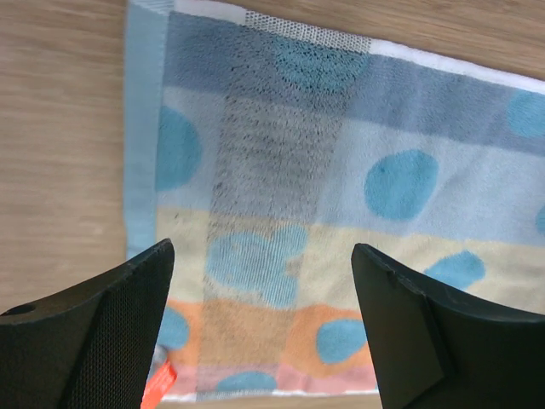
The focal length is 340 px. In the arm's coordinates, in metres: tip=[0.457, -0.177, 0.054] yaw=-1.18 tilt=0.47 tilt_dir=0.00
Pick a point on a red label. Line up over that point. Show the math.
Red label: pixel (163, 378)
Spot straight below the gripper: (254, 213)
Error right in the picture ≈ -0.063 m
Error up in the picture ≈ -0.116 m
Picture right, in the arm's axes = (cos(yaw), sin(yaw)) = (cos(-1.18), sin(-1.18)) = (0.381, -0.925)
Picture up, in the arm's axes = (-sin(yaw), cos(yaw)) = (0.925, 0.381)
Move = error right · picture right + error up · picture up = -0.063 · (0.381, -0.925) + (-0.116) · (0.925, 0.381) = (-0.131, 0.014) m
New position = tip + move = (0.457, -0.177) + (-0.131, 0.014) = (0.326, -0.163) m
Distance to move = √((-0.131)² + 0.014²) = 0.132 m
Already lined up (within 0.02 m)? 0.132 ≥ 0.02, so no
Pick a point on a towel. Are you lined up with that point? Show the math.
Towel: pixel (288, 142)
Spot straight below the gripper: (254, 213)
Error right in the picture ≈ 0.017 m
Error up in the picture ≈ 0.038 m
Picture right, in the arm's axes = (cos(yaw), sin(yaw)) = (cos(-1.18), sin(-1.18)) = (0.381, -0.925)
Picture up, in the arm's axes = (-sin(yaw), cos(yaw)) = (0.925, 0.381)
Move = error right · picture right + error up · picture up = 0.017 · (0.381, -0.925) + 0.038 · (0.925, 0.381) = (0.042, -0.001) m
New position = tip + move = (0.457, -0.177) + (0.042, -0.001) = (0.499, -0.178) m
Distance to move = √(0.042² + (-0.001)²) = 0.042 m
Lined up (within 0.02 m)? 0.042 ≥ 0.02, so no
